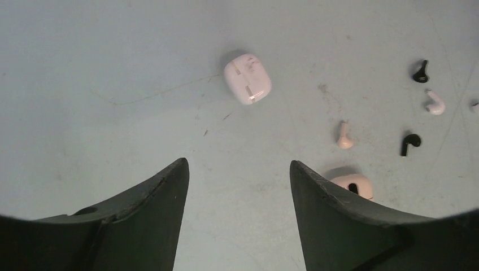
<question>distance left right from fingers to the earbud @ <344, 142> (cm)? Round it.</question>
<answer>13 centimeters to the right.</answer>
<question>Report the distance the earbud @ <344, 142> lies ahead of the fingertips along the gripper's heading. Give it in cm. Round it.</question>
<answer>10 centimeters.</answer>
